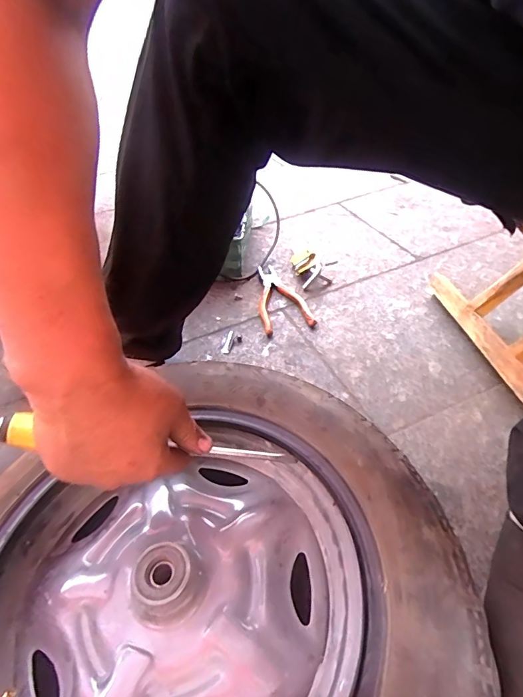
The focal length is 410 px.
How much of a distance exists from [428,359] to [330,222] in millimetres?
473

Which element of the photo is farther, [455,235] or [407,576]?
[455,235]

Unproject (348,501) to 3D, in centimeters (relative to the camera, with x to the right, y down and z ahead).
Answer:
(7.7, 13.5, 36.4)

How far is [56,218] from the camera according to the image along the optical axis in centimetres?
24.3

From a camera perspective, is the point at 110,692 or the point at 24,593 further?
the point at 24,593

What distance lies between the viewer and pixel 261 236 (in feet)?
3.086

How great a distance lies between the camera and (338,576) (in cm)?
36.3

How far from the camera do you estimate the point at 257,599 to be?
1.146 feet

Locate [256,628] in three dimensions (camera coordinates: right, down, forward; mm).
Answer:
(-4, 226, 334)

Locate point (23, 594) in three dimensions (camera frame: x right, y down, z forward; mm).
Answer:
(-218, 226, 380)

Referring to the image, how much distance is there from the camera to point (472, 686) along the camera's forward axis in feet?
0.921

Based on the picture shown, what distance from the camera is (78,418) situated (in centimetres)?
27.2

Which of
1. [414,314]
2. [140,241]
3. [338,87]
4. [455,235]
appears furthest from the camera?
[455,235]

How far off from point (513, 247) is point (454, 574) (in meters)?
0.701

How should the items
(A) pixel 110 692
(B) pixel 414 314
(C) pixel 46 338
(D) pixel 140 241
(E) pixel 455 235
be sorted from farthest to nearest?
(E) pixel 455 235, (B) pixel 414 314, (D) pixel 140 241, (A) pixel 110 692, (C) pixel 46 338

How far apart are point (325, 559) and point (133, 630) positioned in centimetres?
17.1

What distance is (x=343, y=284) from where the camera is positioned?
77.1 centimetres

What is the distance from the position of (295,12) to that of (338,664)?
0.529 metres

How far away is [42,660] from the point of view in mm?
342

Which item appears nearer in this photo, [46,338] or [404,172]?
[46,338]

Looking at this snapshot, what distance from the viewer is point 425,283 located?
0.752m

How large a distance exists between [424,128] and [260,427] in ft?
1.022

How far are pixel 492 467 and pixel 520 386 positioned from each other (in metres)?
0.118
